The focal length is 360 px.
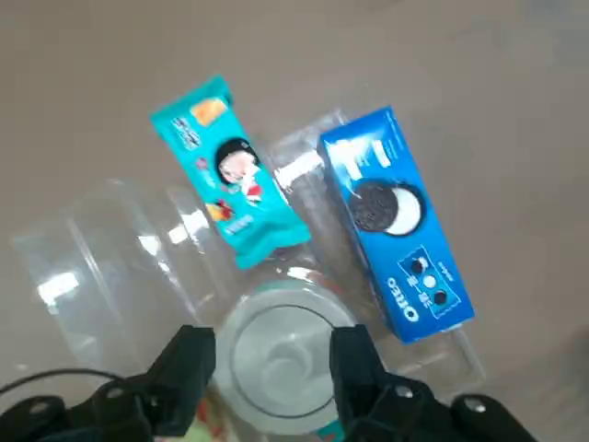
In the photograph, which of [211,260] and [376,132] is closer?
[376,132]

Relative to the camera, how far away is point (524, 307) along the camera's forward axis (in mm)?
356

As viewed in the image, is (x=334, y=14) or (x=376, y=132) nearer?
(x=376, y=132)

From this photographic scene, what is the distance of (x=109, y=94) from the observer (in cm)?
35.2

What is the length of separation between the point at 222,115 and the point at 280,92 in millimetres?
139

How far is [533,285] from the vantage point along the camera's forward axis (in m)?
0.35

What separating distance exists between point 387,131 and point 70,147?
1.009 ft

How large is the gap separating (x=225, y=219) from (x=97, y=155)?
0.21 metres

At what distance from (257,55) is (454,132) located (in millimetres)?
210

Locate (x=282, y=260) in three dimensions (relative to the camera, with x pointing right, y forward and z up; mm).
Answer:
(-14, 355, -35)

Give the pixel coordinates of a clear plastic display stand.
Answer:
(104, 269)

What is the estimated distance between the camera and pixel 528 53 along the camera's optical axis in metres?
0.35

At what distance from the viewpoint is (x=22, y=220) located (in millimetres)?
355

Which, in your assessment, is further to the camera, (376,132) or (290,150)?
(290,150)

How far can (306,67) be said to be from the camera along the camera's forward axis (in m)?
0.35

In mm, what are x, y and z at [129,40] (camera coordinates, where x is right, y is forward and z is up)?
(-167, 352, 183)

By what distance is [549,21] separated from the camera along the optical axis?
0.35 m

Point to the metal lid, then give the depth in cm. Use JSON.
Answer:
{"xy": [283, 364], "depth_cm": 18.2}

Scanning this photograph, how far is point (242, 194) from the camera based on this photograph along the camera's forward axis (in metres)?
0.23
